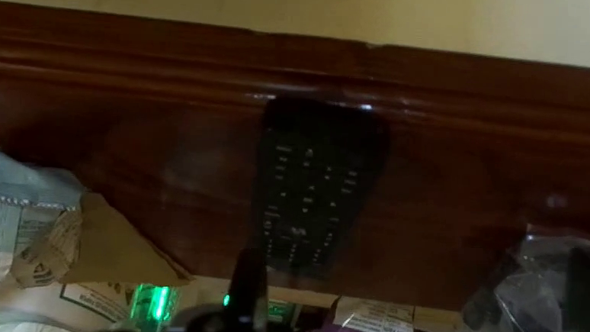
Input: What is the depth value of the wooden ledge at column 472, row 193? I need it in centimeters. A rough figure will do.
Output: 28 centimeters
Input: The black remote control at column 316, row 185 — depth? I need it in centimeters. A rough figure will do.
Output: 27 centimeters
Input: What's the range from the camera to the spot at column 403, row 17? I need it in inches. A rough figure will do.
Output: 15 inches
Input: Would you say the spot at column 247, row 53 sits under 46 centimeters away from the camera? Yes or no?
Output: Yes
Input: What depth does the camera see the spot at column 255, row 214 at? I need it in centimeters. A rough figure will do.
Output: 31 centimeters
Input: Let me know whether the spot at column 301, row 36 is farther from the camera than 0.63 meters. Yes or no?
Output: No
